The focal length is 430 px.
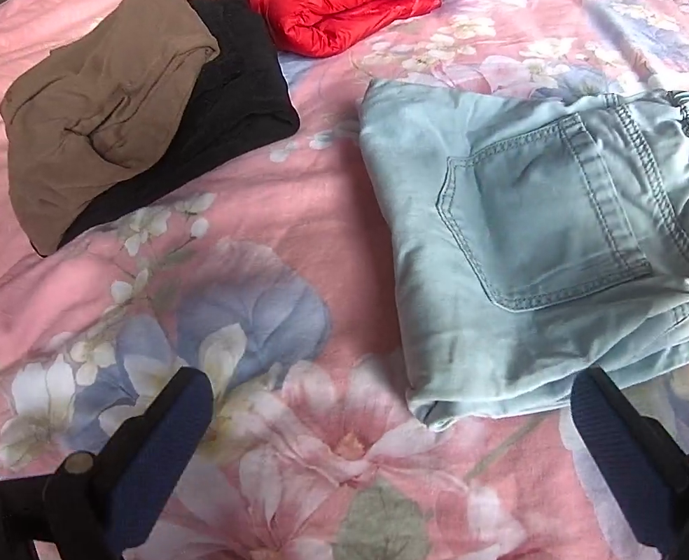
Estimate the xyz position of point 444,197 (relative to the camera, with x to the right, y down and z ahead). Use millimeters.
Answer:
(51, -42, 212)

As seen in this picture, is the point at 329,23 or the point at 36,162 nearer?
the point at 36,162

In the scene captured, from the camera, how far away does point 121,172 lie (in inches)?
10.48

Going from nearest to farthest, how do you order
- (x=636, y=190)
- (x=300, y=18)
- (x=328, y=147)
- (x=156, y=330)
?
(x=636, y=190), (x=156, y=330), (x=328, y=147), (x=300, y=18)

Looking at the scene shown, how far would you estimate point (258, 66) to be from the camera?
1.030ft

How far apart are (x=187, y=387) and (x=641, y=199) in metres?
0.224

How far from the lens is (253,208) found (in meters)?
0.271

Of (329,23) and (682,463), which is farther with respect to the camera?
(329,23)

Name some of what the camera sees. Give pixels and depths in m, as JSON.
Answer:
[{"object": "bed", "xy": [255, 492], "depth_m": 0.177}]

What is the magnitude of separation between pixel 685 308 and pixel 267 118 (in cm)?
30.1

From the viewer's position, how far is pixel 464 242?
19.4 cm

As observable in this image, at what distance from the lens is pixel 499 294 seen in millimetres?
189

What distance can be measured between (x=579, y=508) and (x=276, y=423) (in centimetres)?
14.1

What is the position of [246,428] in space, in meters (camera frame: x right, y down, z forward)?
(-0.048, 0.072, 0.196)

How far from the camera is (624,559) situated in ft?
0.392

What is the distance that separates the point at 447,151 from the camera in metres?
0.232

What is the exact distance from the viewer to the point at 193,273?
0.256 m

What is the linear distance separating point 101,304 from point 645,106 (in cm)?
36.8
